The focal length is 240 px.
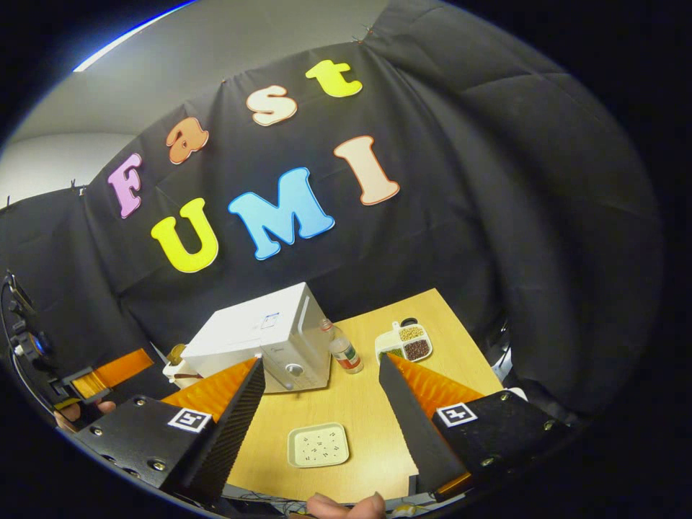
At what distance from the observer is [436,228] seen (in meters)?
0.81

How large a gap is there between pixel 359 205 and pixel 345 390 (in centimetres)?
67.0

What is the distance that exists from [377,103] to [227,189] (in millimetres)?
698

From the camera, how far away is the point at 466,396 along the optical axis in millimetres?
83

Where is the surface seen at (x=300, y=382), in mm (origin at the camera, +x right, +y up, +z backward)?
(-111, -364, -512)

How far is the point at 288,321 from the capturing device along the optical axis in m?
0.51

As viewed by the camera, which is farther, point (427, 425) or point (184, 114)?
point (184, 114)

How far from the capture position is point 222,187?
0.74 metres

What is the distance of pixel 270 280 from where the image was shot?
0.85m

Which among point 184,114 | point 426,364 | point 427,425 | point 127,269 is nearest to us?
point 427,425

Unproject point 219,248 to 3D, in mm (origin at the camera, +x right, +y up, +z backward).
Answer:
(-491, 53, -800)

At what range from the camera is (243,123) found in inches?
26.82

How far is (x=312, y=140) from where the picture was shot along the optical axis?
2.401 feet

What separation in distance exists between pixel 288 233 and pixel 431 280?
23.04 inches

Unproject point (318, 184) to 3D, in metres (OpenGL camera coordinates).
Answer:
(-0.090, 0.304, -0.773)

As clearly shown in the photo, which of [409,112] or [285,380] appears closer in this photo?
[285,380]

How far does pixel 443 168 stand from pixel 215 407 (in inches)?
35.98

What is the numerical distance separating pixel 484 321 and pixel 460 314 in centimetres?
15.8

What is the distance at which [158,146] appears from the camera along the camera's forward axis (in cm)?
63.3

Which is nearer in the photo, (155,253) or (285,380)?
(285,380)

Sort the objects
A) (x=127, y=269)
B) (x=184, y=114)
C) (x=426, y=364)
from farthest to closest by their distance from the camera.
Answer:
(x=127, y=269)
(x=184, y=114)
(x=426, y=364)

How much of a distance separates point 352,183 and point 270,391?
814 mm

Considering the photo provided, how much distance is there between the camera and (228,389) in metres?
0.09
